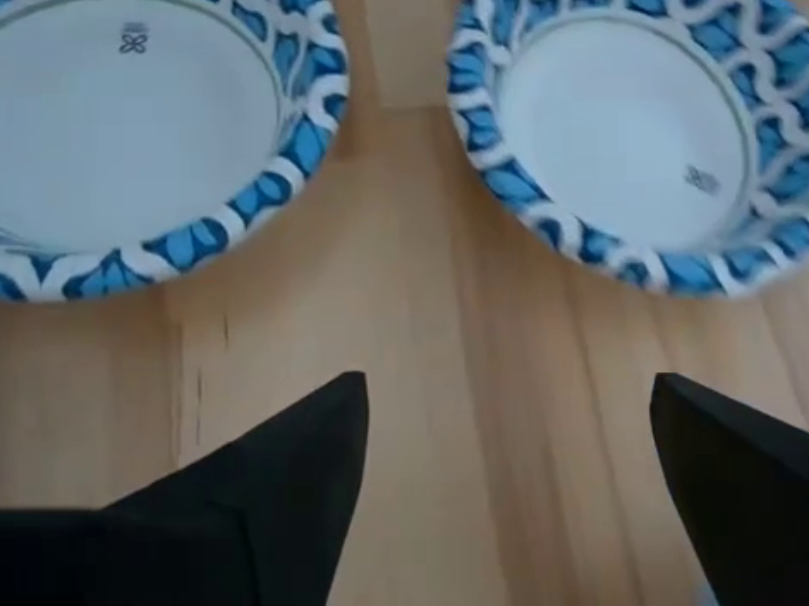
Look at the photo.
### Tell me how much farther the gripper must advance to line up with the bowls located at column 643, row 134. Give it in metres.
0.189

